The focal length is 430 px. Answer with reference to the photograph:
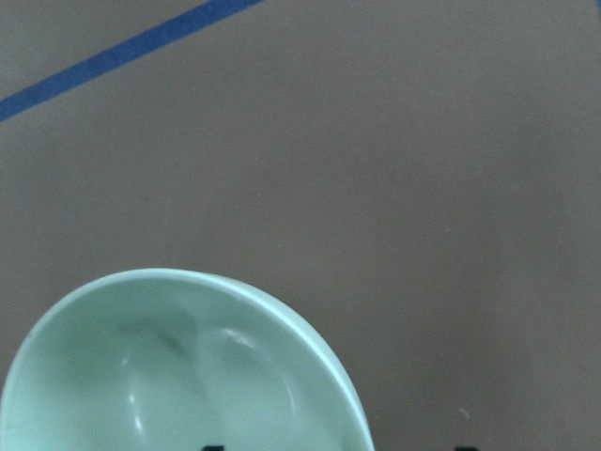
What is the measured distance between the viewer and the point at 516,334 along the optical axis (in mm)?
165

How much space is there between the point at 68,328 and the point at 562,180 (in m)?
0.186

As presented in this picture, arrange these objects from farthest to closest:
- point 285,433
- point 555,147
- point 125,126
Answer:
point 125,126, point 285,433, point 555,147

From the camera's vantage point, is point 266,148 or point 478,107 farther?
point 266,148

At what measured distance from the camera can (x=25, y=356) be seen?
0.150 m

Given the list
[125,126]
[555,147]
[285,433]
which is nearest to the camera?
[555,147]

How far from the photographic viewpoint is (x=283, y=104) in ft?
0.600

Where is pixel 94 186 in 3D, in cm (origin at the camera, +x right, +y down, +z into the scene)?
(-9.9, -1.8, 20.7)

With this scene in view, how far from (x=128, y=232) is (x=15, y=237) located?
0.215 ft

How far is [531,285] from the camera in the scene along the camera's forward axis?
16.3 centimetres

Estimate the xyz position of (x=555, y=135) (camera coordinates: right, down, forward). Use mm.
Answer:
(93, -32, 159)

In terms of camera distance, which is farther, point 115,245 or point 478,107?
point 115,245

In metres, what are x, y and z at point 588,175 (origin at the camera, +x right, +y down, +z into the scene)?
(0.104, -0.018, 0.157)

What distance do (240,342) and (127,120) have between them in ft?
0.373

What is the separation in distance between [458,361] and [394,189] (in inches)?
2.83

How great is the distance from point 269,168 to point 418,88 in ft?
0.222

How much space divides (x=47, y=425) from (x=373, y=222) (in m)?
0.147

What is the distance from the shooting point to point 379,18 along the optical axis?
0.172 m

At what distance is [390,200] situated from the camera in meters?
0.174

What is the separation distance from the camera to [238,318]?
0.576ft

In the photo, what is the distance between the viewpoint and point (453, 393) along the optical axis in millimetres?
171

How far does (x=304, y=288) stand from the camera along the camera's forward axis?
0.603ft

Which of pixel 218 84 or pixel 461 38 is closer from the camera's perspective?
pixel 461 38
